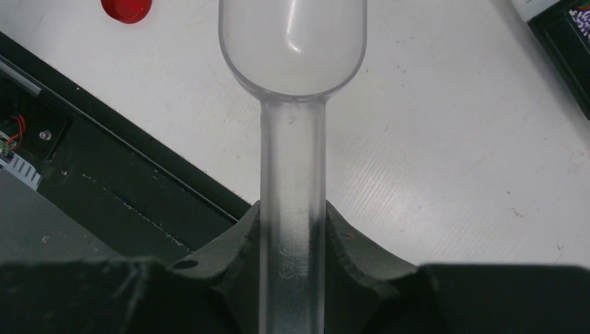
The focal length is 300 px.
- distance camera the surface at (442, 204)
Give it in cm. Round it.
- I'd estimate 35 centimetres.
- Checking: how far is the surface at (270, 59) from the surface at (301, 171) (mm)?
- Looks like 43 millimetres.
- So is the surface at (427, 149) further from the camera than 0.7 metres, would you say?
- no
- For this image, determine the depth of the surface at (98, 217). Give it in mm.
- That's 411 millimetres.
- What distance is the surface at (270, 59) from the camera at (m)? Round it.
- Depth: 0.11 metres.
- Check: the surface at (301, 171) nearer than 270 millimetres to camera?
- yes
